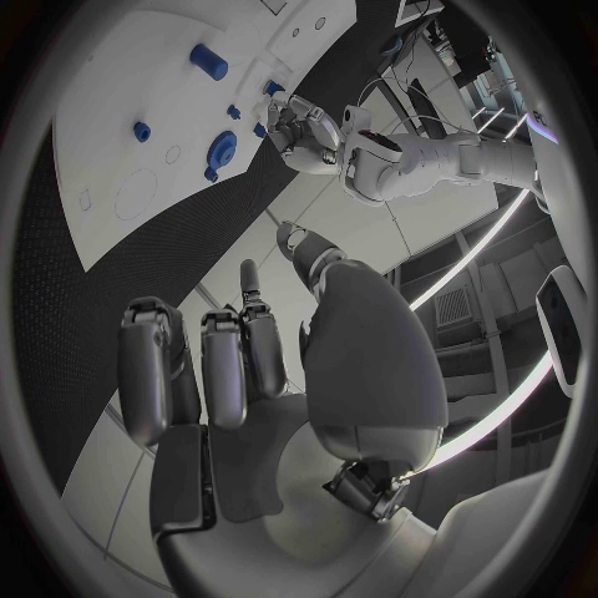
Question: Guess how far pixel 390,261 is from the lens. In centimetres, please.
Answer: 140.2 cm

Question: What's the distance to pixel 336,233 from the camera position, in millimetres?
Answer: 1397 mm

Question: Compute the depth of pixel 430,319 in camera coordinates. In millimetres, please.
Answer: 2223 mm

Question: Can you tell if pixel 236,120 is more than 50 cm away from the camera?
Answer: no

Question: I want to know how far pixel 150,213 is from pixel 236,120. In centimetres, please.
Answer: 18.2 cm

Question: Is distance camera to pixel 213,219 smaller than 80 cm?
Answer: yes

